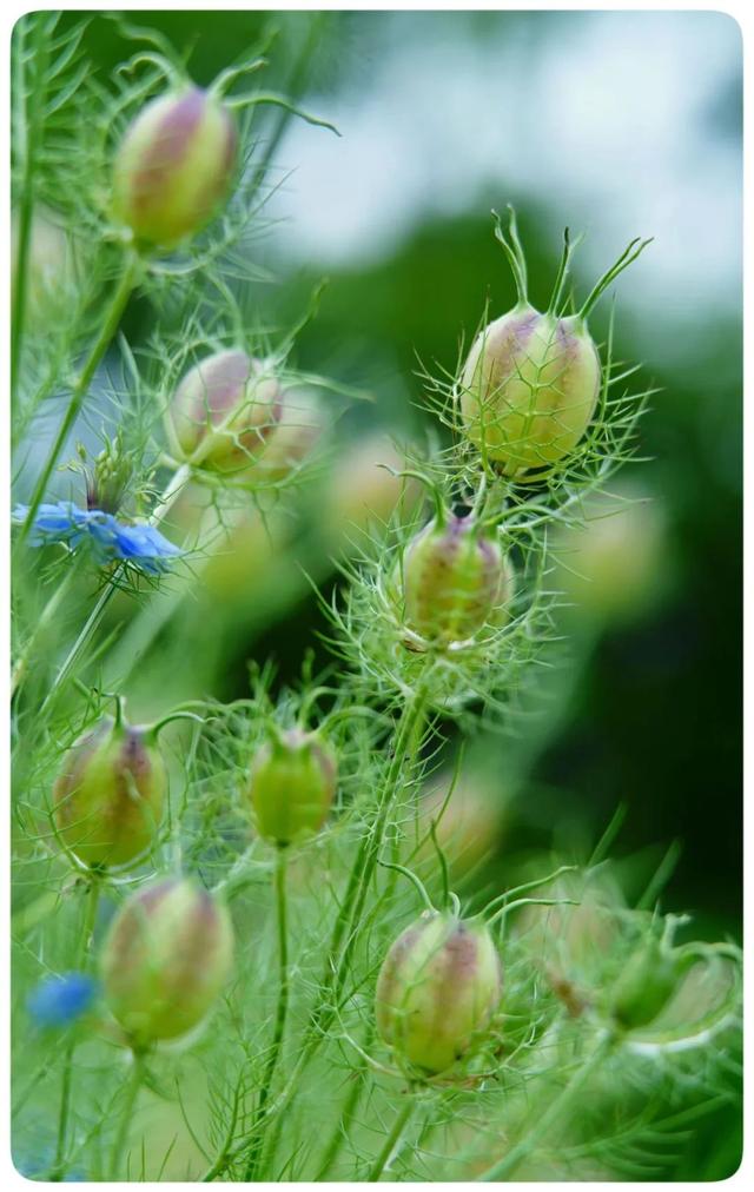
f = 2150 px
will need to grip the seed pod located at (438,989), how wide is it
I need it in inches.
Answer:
0.8
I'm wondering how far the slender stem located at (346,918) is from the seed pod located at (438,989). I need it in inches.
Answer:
1.3
